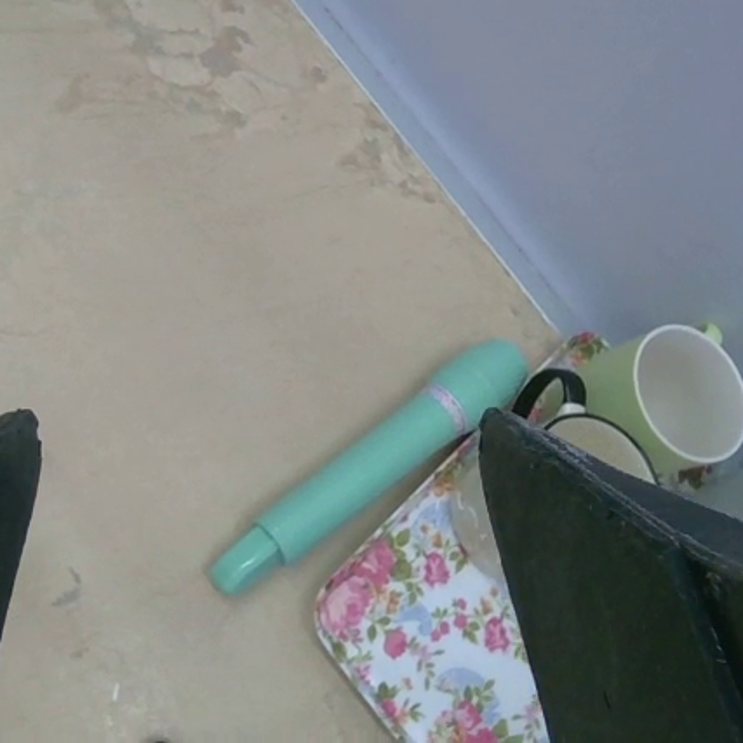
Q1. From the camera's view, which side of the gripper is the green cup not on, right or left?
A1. Left.

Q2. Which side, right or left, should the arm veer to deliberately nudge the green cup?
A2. Right.

